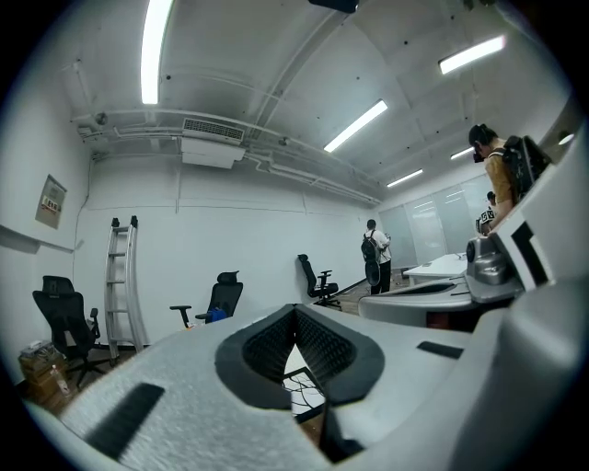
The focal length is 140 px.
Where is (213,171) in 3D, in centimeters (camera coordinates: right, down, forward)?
(-152.4, -120.7, 229.6)

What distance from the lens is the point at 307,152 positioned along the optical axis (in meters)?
3.064

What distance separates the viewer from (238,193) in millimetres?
2510

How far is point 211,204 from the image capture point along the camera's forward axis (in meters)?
2.166

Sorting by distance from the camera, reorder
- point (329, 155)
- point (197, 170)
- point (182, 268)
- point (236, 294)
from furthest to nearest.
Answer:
point (329, 155)
point (197, 170)
point (182, 268)
point (236, 294)

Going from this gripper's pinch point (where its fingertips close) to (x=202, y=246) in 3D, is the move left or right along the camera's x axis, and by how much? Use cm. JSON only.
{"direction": "left", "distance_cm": 142.4}

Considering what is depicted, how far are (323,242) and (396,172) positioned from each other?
4368 millimetres

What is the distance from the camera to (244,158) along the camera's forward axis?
8.144ft

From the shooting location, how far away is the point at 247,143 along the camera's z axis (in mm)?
2146

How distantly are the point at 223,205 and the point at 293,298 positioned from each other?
220.2 centimetres

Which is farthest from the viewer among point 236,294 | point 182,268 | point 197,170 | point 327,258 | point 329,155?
point 327,258

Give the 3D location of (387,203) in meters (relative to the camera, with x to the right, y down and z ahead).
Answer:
(3.889, -1.278, 4.986)

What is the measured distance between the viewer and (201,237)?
1.964 meters

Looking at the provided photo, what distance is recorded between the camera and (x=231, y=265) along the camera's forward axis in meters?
2.139

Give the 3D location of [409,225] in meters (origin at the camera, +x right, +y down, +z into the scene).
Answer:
(4.299, -0.333, 4.269)

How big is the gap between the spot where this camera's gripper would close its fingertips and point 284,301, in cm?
269.7

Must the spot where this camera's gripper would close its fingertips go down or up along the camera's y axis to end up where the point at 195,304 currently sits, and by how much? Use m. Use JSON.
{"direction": "down", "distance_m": 0.973}

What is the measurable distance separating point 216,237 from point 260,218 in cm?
90.7

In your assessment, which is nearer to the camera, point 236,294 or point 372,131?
point 236,294

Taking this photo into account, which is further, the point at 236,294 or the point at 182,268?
the point at 182,268

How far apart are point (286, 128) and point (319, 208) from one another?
2.105 m

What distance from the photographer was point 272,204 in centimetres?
288.2

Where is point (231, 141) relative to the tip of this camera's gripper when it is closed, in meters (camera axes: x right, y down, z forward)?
(-0.947, -1.484, 1.668)

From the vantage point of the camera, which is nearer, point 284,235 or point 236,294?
point 236,294

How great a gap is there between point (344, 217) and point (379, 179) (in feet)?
8.573

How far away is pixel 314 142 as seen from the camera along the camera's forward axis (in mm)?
2921

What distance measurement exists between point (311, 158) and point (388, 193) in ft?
13.083
